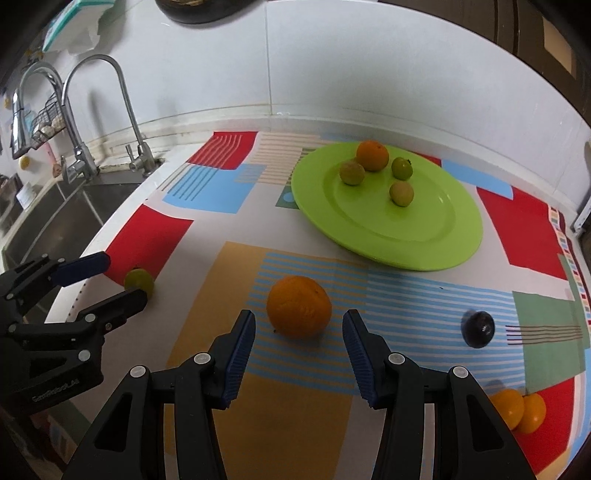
Question: Which lateral direction should the green plate near (424, 221) be displaced in so that it is horizontally centred in the frame, the camera remaining stationary?
Answer: Left

Question: Imagine sliding the green plate near (424, 221) to where the large orange near (298, 305) is: how far left/right, up/down and forward/back does it go, by the camera's axes? Report lengths in centimeters.
Answer: Left by 12.9 centimeters / down by 6.2 centimeters / back by 8.3 centimeters

Question: In this gripper camera view, is the large orange near (298, 305) narrow enough to fit between fingers that open to 2 centimeters? Answer yes or no.
Answer: No

Question: What camera-frame translation would place the dark plum near (477, 328) exactly where the large orange near (298, 305) is (left/right, up/down, forward/back)? Report lengths in centimeters.
Answer: Left by 12.9 centimeters / up by 2.5 centimeters / forward by 0.4 centimeters

